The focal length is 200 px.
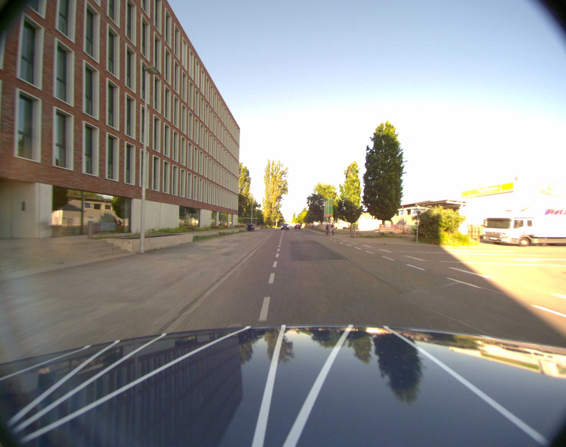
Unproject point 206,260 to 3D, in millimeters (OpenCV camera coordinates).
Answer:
(-3463, 1533, 8817)

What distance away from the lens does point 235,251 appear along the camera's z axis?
11414 millimetres

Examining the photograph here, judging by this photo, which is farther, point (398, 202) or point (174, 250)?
point (398, 202)

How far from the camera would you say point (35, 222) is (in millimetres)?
9225

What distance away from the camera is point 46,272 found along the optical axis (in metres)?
6.14

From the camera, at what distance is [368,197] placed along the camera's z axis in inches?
979

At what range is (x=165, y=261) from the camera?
330 inches

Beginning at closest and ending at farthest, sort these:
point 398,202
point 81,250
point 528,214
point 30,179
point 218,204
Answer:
point 81,250, point 30,179, point 528,214, point 398,202, point 218,204

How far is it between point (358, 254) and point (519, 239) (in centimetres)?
1654

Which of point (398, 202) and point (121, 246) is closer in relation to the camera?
point (121, 246)

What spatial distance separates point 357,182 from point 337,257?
31523mm

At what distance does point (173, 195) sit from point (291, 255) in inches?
613

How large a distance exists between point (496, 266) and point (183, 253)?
50.3ft

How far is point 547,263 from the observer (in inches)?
408

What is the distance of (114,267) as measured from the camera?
23.3ft

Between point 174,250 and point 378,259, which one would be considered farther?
point 174,250

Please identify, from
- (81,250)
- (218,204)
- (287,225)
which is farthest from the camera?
(287,225)

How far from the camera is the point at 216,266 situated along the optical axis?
25.2 feet

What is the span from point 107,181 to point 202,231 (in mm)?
8648

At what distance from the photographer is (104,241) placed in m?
9.86

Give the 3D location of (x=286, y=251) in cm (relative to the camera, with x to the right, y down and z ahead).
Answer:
(16, 149, 1174)

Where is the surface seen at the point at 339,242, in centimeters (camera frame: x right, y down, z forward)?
(593, 177, 2149)

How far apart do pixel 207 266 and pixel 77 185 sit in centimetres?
988
